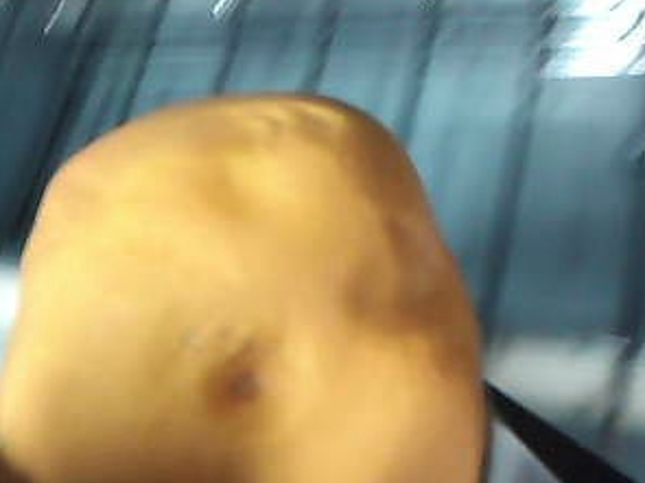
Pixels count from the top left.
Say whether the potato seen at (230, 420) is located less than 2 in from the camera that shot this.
Nope.
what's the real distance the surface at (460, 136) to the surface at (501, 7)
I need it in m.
About 0.037 m.
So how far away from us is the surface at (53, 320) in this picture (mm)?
It's 105 mm away.
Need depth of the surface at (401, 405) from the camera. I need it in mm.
Its depth is about 102 mm.
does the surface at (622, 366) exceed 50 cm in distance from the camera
Nope.
